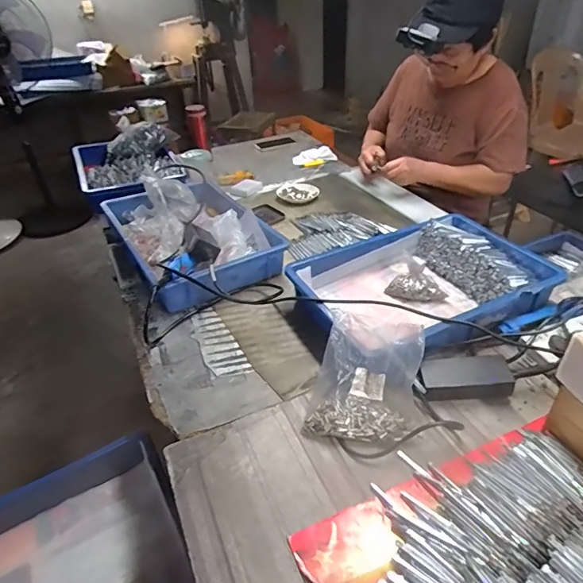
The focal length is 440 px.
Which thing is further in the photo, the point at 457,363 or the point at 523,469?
the point at 457,363

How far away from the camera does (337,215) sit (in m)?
1.08

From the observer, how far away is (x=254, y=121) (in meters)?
2.32

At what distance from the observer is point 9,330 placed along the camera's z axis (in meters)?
1.63

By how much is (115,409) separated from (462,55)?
1395 mm

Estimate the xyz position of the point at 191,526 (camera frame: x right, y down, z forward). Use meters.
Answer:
(-0.117, 0.274, 0.515)

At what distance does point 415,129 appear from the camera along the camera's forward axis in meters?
1.17

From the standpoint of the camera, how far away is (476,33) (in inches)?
37.20

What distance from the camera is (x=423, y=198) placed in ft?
3.89

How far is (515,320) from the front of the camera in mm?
746

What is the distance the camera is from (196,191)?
112.6 cm

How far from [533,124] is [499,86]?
4.371ft

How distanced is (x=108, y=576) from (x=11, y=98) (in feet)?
6.83

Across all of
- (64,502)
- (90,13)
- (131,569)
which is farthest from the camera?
(90,13)

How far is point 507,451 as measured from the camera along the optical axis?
1.808 ft

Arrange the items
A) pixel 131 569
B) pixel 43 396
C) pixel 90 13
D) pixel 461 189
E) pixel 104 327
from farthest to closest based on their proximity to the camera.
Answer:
1. pixel 90 13
2. pixel 104 327
3. pixel 43 396
4. pixel 461 189
5. pixel 131 569

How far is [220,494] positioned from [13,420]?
1.17 metres

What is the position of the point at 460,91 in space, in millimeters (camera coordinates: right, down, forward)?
(420, -497, 1096)

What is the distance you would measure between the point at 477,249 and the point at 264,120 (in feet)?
5.82

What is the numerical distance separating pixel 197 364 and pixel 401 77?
38.04 inches

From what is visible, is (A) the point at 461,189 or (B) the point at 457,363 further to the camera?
(A) the point at 461,189

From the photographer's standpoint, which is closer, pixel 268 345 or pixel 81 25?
pixel 268 345

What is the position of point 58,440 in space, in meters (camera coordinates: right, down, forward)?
(-0.724, 0.462, 1.369)
